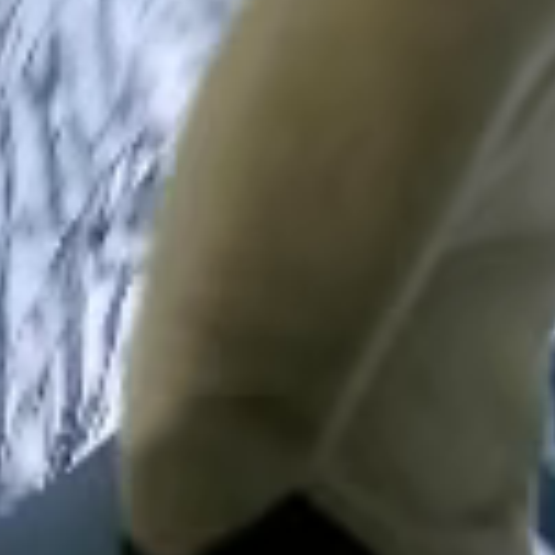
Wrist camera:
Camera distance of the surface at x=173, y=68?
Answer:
I'd say 529 millimetres.
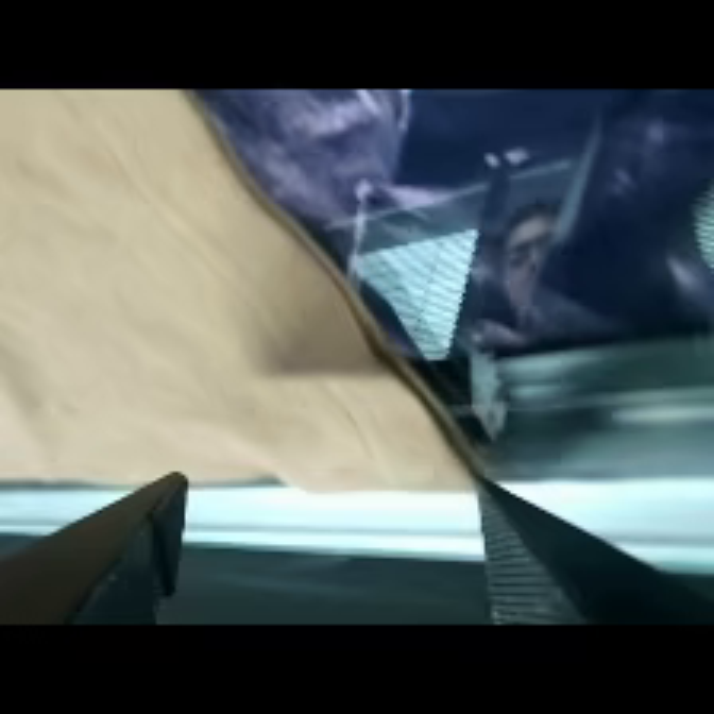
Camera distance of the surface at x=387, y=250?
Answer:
I'd say 150 millimetres.
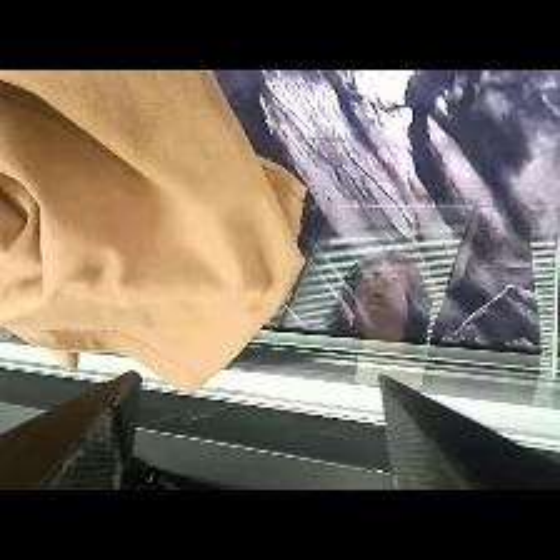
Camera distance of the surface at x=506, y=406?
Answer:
I'd say 362 millimetres.
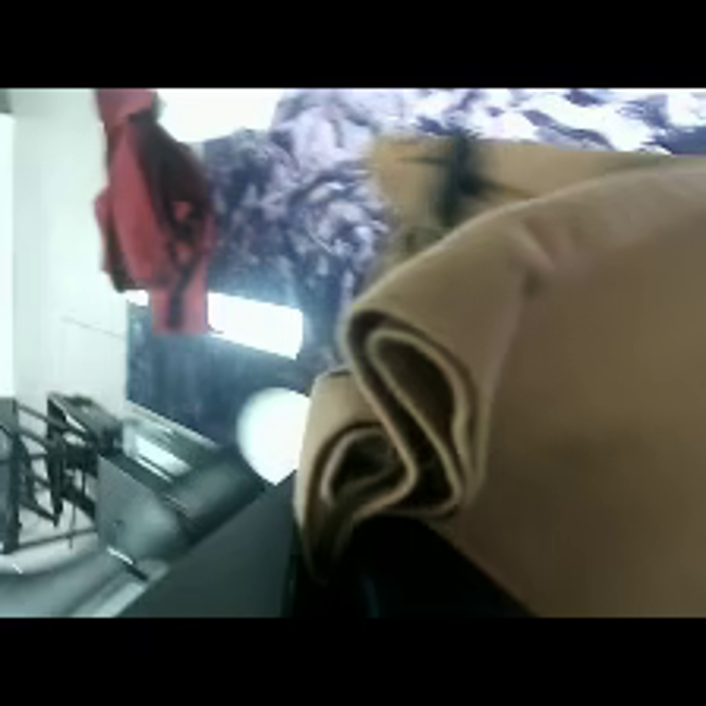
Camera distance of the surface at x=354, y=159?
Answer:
I'd say 642 millimetres.
